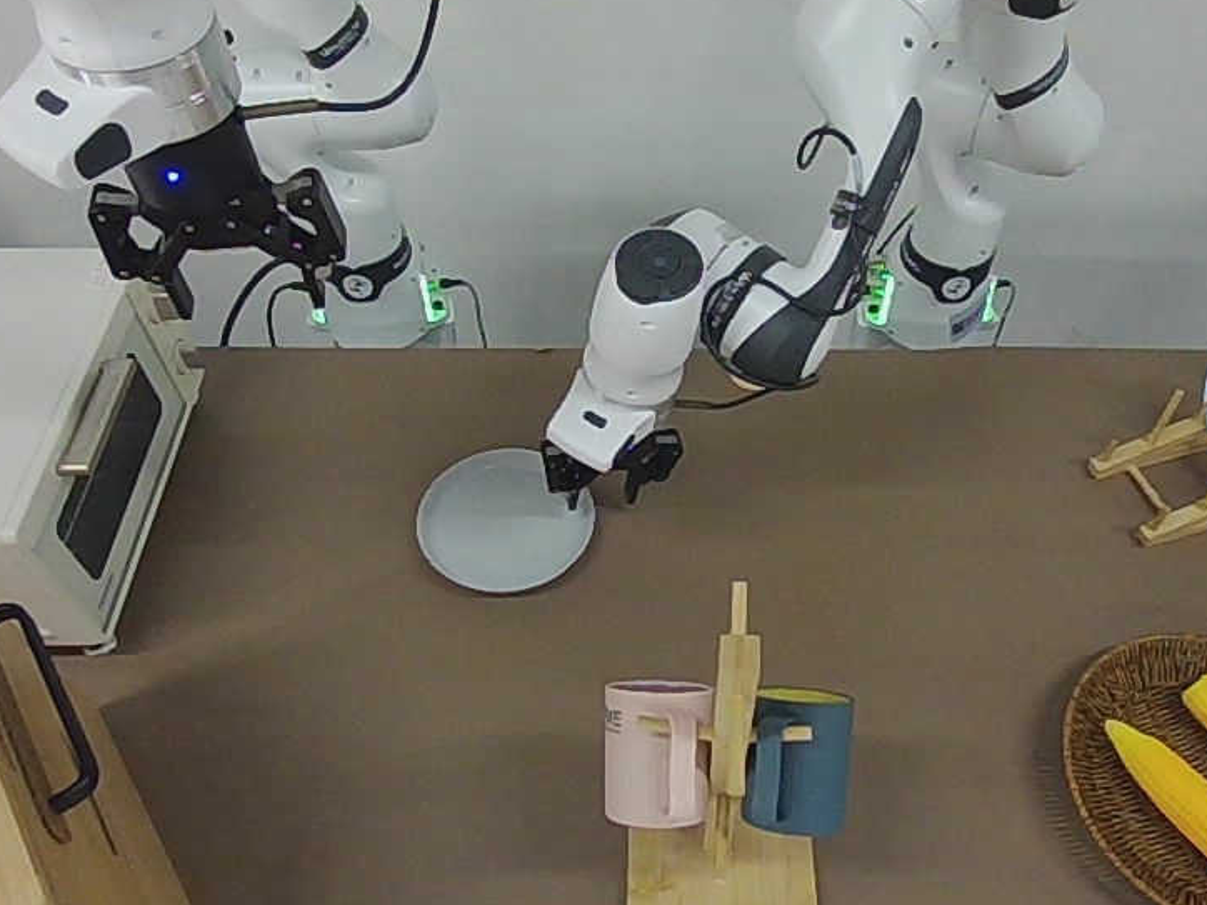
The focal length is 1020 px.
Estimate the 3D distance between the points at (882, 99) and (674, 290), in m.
0.229
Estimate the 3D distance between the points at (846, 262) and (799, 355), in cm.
8.3
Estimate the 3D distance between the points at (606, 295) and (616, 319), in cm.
2.0
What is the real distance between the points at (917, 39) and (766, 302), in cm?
23.2
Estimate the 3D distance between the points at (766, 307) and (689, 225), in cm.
9.1
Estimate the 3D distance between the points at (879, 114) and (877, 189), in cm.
5.6
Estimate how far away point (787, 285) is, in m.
0.828
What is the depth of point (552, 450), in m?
0.971
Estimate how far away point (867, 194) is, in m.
0.816
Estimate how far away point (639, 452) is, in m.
0.946
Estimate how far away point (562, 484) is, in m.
1.018
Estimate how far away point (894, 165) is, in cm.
81.0
